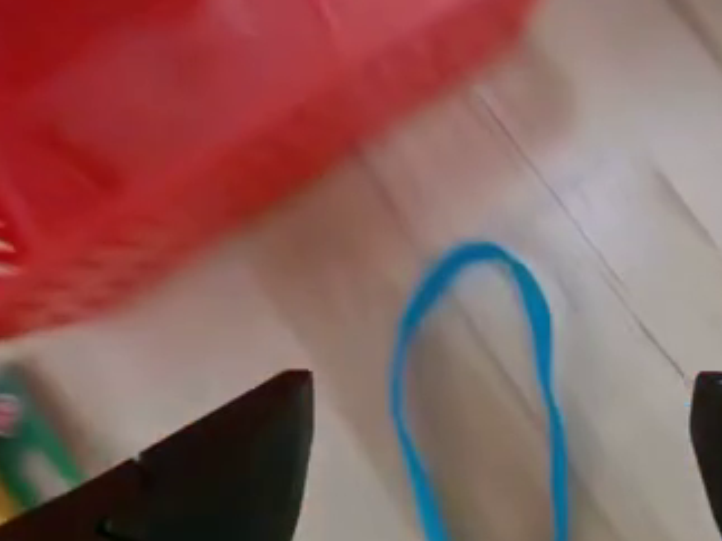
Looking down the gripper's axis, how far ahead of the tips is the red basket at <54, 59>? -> 87 millimeters
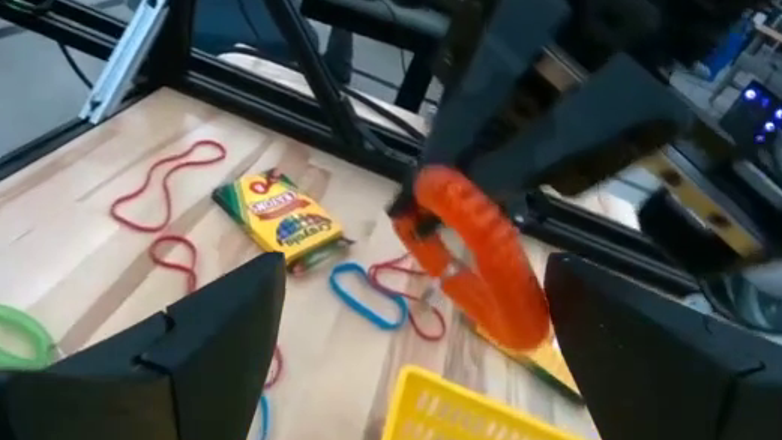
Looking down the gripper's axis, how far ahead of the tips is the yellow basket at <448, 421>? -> 125 millimeters
